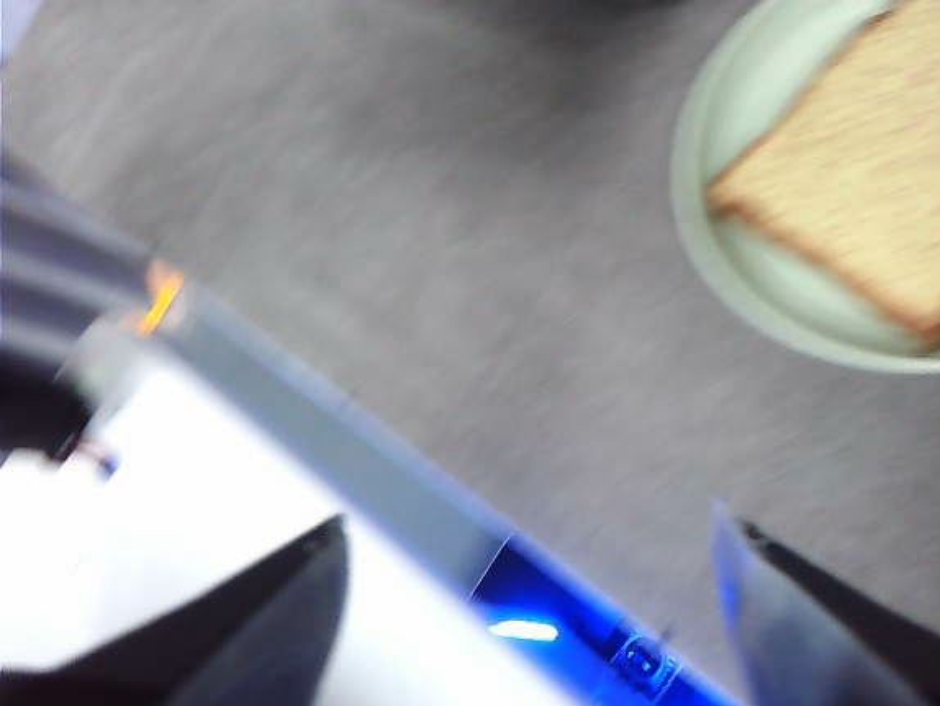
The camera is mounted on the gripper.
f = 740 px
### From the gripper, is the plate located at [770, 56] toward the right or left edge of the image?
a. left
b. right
b. right

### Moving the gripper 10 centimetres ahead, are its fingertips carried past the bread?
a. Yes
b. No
b. No

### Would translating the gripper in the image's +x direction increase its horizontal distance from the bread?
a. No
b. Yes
a. No

